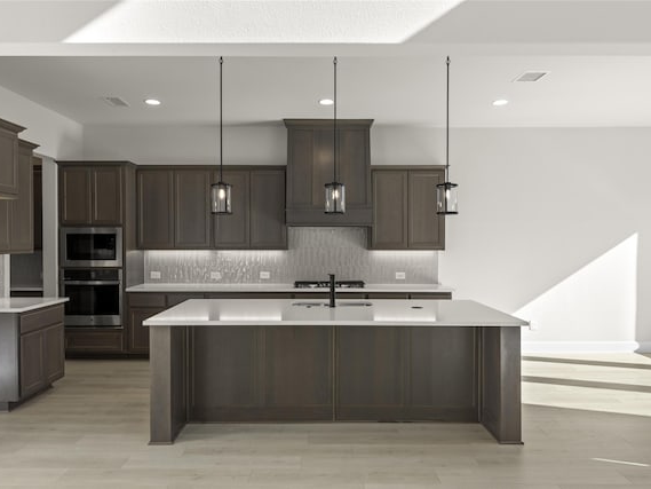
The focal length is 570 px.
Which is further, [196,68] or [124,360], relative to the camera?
[124,360]

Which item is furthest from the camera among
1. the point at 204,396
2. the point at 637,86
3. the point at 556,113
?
the point at 556,113

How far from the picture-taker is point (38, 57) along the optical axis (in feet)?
14.8

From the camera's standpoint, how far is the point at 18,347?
464 centimetres

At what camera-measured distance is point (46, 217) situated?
663cm

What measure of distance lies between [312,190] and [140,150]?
7.71ft

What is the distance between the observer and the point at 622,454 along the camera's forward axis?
3674 mm

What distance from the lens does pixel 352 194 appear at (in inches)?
256

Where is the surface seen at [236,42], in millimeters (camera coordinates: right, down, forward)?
(-478, -1078, 3048)

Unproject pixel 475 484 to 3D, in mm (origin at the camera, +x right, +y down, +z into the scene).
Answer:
(849, 1360, 3208)

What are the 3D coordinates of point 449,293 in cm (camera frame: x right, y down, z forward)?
(139, 56, 640)

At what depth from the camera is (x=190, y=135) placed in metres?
7.17

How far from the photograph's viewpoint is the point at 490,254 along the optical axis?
7102mm

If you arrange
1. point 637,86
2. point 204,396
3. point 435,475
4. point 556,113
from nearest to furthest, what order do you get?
1. point 435,475
2. point 204,396
3. point 637,86
4. point 556,113

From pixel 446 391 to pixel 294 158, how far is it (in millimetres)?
3316

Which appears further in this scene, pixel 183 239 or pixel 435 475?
pixel 183 239

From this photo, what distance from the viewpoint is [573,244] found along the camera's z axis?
7.08 m

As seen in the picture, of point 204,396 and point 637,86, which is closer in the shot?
point 204,396

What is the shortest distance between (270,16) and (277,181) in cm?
382

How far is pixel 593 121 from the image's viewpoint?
22.2 ft

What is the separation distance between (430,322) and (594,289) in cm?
430

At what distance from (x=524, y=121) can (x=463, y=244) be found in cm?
164

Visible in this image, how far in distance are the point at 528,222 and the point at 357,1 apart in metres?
4.83
